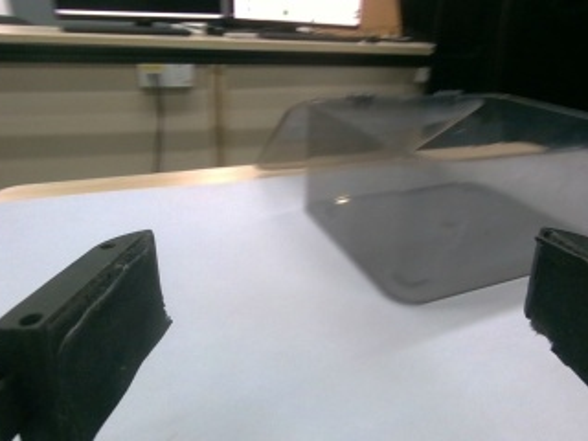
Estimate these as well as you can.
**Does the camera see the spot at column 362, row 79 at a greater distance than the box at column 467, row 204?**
Yep

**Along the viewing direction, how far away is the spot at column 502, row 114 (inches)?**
15.6 inches

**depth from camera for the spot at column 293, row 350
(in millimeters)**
209 millimeters

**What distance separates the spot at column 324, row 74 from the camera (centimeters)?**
157.5 centimeters

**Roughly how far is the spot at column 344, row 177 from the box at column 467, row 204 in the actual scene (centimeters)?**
8.9 centimeters

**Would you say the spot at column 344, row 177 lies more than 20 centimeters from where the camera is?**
Yep

